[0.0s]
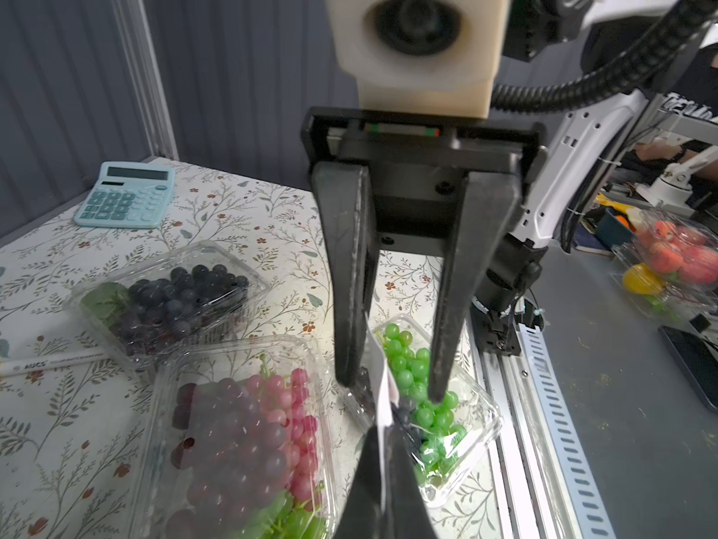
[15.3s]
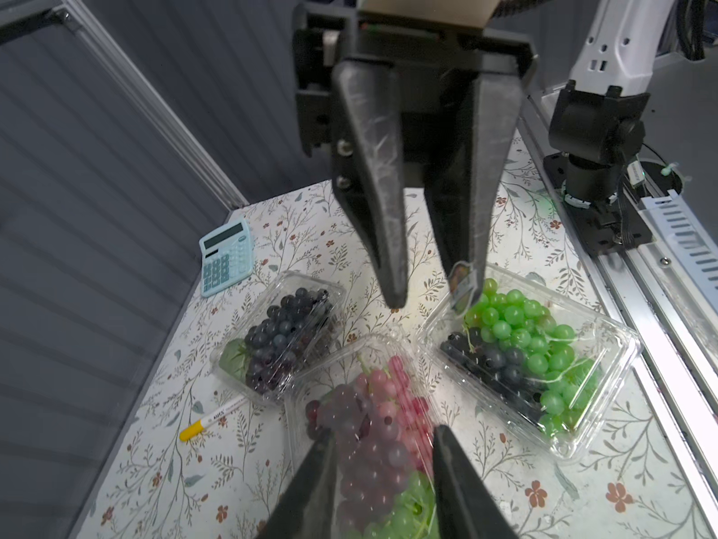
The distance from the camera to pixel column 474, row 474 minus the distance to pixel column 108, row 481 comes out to -0.404 metres.
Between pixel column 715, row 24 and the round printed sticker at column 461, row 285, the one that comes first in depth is the round printed sticker at column 461, row 285.
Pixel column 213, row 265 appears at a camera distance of 0.671 metres.
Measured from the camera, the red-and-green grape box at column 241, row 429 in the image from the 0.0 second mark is 0.278 metres away.
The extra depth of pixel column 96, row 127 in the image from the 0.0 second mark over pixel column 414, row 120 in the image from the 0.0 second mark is 0.515 metres.
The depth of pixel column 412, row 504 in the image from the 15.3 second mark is 0.263 metres.
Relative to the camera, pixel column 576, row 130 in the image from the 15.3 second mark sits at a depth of 0.315 metres.
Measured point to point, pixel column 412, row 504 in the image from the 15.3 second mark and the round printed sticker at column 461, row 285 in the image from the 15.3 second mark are 0.243 metres apart.
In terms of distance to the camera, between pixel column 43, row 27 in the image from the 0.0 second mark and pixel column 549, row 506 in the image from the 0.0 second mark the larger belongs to pixel column 43, row 27 in the image from the 0.0 second mark.
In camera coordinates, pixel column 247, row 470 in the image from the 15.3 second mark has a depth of 0.392 metres.
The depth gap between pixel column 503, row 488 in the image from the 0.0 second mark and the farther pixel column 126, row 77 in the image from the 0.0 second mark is 0.345 metres.
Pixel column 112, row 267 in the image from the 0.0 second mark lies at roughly 0.478 metres from the camera.
